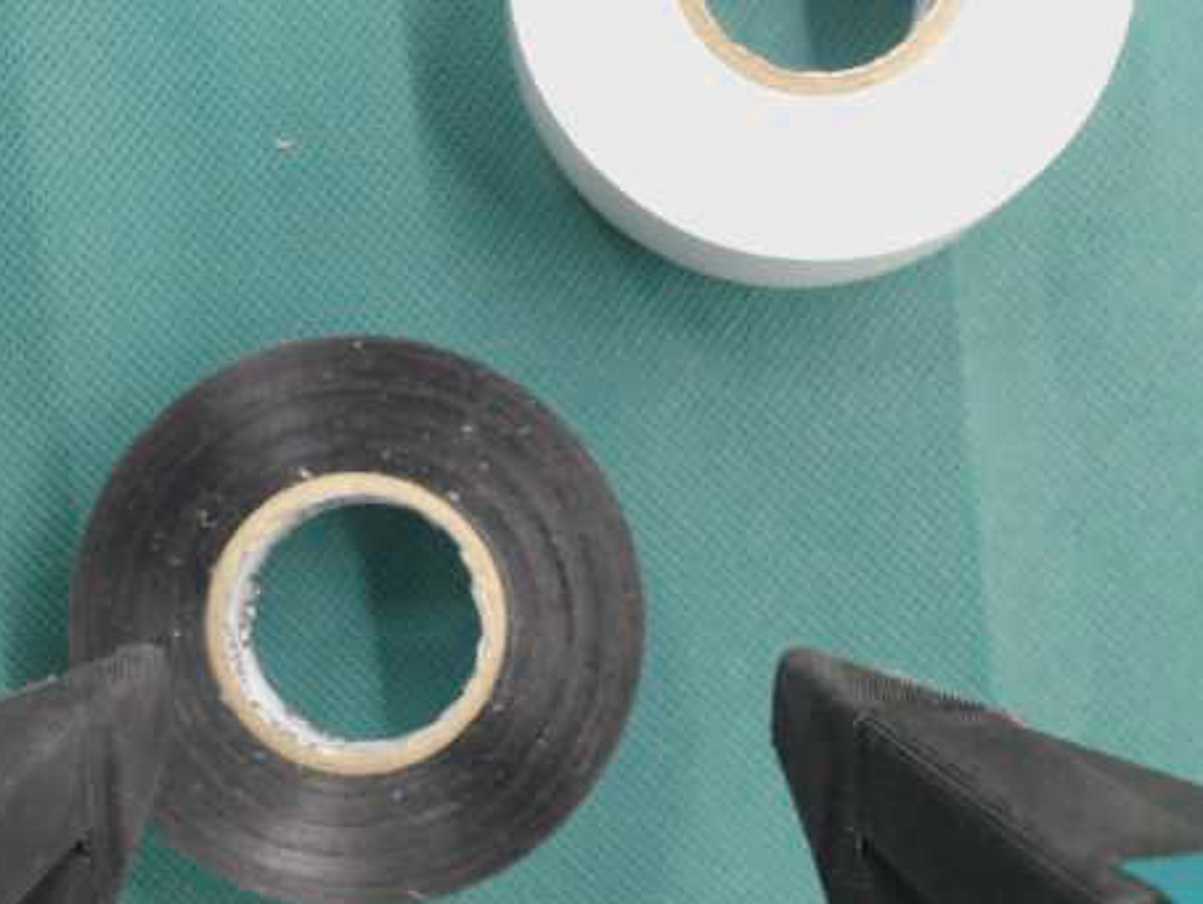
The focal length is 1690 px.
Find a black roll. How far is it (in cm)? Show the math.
Location: (382, 412)
Endpoints: (232, 366), (497, 868)
Size in pixels = sqrt((497 - 232)^2 + (868 - 366)^2) = 568 px
Actual size ≈ 6.9 cm
Depth = focal length * actual size / size in pixels = 1690 * 6.9 / 568 = 20.5 cm
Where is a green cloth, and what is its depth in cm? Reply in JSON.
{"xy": [994, 470], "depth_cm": 22.0}
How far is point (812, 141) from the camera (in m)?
0.202
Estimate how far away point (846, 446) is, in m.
0.221
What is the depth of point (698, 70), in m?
0.202
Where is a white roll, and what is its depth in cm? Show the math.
Location: (748, 170)
Endpoints: (547, 143), (1066, 143)
Size in pixels = 1066 - 547 = 519 px
Actual size ≈ 6.2 cm
Depth = focal length * actual size / size in pixels = 1690 * 6.2 / 519 = 20.2 cm
